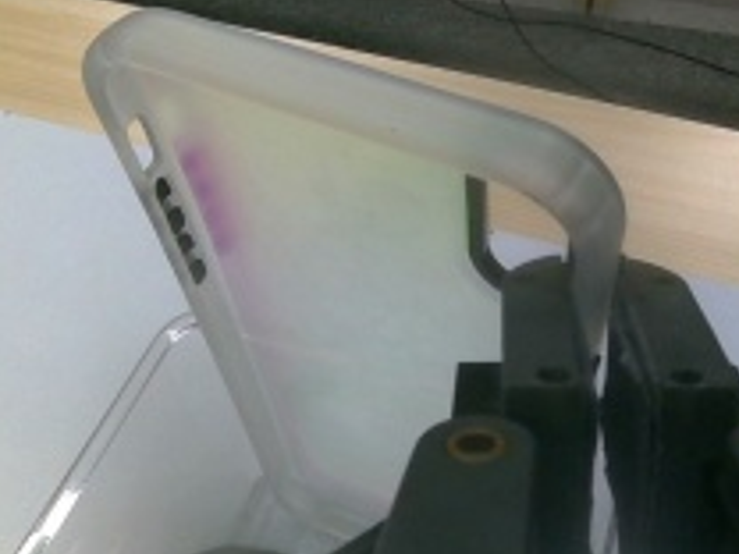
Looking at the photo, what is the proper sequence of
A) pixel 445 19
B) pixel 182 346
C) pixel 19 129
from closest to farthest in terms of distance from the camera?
pixel 182 346
pixel 19 129
pixel 445 19

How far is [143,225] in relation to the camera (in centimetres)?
28.7

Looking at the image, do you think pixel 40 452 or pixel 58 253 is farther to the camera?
pixel 58 253

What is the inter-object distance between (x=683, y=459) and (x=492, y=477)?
23 millimetres

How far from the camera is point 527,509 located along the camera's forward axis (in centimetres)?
6.2

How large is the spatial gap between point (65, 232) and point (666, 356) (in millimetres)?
249

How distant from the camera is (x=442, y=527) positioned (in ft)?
0.202

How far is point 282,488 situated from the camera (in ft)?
0.703

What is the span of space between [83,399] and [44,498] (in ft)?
0.099

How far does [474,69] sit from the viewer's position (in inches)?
55.98

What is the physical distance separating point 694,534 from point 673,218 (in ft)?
0.766

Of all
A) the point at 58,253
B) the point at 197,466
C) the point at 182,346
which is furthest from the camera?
the point at 58,253

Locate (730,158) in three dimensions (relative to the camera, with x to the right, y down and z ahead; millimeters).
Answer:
(151, -50, 303)

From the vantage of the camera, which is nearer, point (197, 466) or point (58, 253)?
point (197, 466)

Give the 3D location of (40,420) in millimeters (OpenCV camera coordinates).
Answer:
(-93, 42, 244)

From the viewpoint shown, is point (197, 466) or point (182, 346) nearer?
point (197, 466)

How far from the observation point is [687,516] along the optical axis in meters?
0.077

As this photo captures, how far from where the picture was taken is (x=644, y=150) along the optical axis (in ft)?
1.019

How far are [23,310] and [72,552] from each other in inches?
3.38

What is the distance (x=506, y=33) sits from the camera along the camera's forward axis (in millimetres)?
1468

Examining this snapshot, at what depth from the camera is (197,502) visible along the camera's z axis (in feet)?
0.729

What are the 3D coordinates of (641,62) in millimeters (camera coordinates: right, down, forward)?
(509, -405, 1381)
